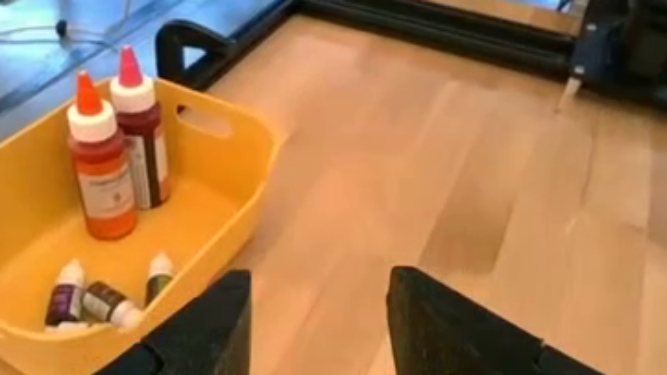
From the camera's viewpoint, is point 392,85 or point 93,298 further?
point 392,85

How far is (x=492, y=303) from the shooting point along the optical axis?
0.40 meters

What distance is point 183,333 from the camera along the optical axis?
0.07 meters

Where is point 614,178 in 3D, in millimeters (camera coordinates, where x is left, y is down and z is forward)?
(-227, -7, 512)

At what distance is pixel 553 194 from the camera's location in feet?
1.60

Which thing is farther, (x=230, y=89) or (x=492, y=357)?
(x=230, y=89)

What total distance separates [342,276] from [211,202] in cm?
11.3

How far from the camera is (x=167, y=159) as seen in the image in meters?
0.43

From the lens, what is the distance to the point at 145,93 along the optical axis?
37.6cm

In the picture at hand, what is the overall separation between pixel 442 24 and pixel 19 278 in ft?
1.63

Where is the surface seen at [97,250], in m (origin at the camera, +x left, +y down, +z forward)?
(0.160, 0.042, 0.389)

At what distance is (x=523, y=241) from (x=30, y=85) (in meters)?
2.07

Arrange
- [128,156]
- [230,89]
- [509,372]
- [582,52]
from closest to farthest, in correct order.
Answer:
[509,372]
[128,156]
[230,89]
[582,52]

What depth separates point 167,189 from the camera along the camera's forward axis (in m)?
0.43

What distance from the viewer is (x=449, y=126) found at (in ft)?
1.79

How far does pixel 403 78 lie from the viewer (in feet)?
1.97

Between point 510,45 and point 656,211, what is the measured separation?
237 millimetres

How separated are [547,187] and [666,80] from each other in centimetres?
19.7

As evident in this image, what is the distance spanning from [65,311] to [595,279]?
0.34 meters

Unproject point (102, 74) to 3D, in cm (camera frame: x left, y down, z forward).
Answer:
(86.4, -42.1, 215.3)

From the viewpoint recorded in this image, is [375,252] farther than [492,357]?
Yes

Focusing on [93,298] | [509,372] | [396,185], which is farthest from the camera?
[396,185]

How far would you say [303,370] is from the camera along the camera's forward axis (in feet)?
1.12
